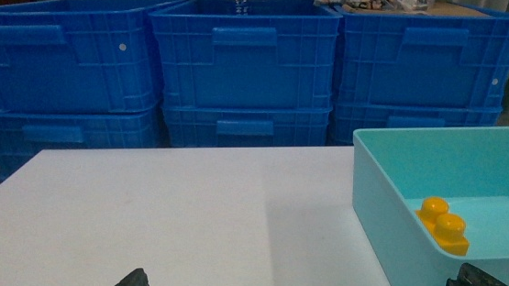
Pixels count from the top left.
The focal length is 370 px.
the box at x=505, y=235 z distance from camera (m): 0.426
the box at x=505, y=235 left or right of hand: right
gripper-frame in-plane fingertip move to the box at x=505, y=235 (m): right by 0.265 / down by 0.192
